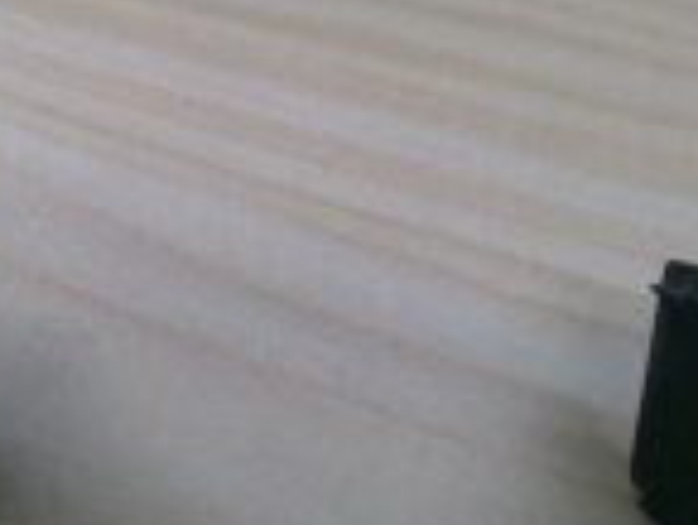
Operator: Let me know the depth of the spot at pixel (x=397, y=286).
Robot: 0.117 meters
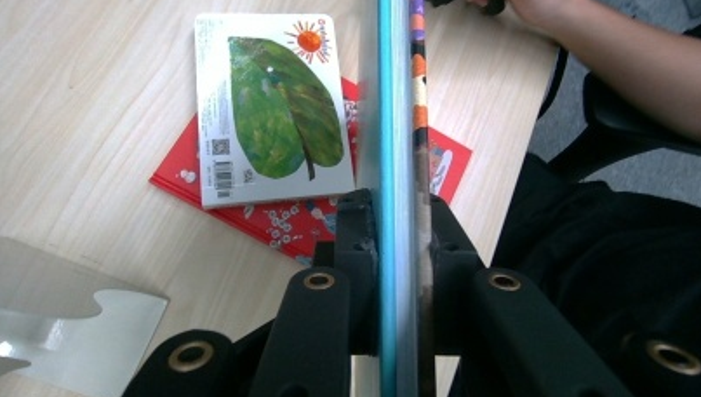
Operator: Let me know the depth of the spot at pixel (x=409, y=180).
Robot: 0.083 meters
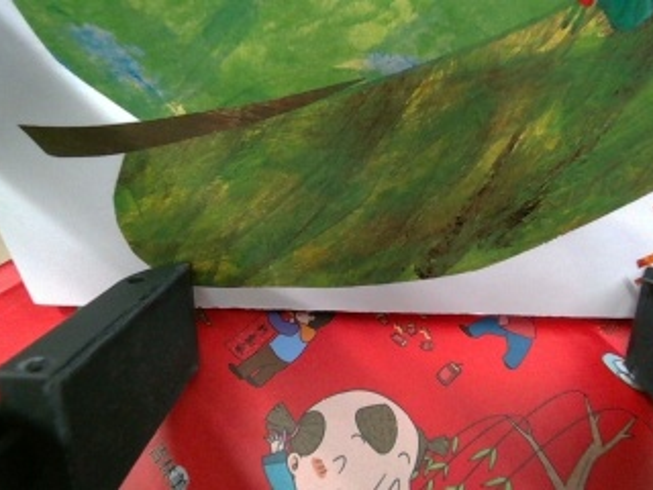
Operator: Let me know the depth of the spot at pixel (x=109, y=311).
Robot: 0.068 meters
